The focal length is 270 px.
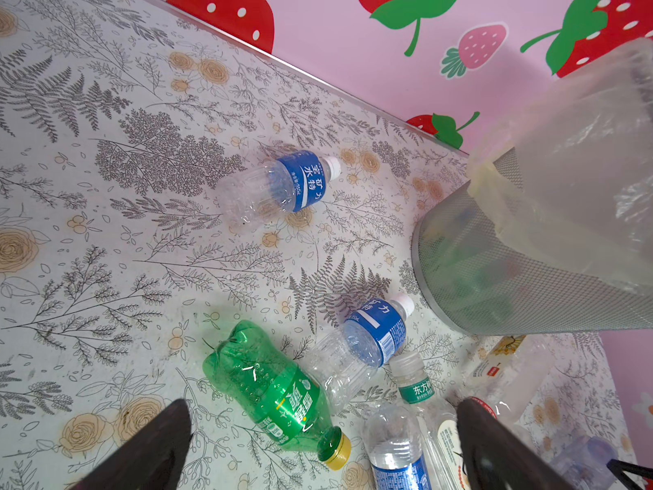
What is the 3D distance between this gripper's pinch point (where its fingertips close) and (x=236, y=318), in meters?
0.231

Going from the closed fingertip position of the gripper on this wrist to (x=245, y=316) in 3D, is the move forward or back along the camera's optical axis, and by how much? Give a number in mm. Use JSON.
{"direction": "forward", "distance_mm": 212}

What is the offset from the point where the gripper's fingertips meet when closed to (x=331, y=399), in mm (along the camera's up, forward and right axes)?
(-98, 192, 6)

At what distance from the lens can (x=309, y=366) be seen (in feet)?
0.973

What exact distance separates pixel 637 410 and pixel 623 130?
2.327ft

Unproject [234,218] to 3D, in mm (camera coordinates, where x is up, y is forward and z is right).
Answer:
(29, 334, -112)

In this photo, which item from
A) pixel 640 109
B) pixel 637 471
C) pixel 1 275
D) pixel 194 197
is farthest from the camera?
pixel 637 471

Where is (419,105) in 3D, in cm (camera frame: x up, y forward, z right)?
(25.4, 55.1, 18.2)

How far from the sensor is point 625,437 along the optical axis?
0.532m

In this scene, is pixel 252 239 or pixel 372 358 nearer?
pixel 372 358

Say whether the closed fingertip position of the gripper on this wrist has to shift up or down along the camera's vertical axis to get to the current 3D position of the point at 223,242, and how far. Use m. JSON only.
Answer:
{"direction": "up", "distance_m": 0.057}

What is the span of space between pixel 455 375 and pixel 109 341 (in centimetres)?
43.4

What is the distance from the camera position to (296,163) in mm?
325

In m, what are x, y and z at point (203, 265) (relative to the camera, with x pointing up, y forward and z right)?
(-0.022, 0.303, -0.136)

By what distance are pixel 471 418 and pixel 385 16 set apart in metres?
0.507

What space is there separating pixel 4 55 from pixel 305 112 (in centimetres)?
33.4

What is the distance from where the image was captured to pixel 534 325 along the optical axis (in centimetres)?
33.5

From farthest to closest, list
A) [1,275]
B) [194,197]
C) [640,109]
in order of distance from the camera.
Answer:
[194,197] > [1,275] > [640,109]

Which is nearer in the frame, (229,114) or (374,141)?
(229,114)

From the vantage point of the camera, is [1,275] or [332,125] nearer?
[1,275]

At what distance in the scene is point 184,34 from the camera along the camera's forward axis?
0.394 metres

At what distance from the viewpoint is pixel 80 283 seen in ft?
0.825

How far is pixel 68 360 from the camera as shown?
0.230 metres

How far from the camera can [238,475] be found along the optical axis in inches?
9.98

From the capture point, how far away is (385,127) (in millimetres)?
519

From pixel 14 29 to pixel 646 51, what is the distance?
595 mm

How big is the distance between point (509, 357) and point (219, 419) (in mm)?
389
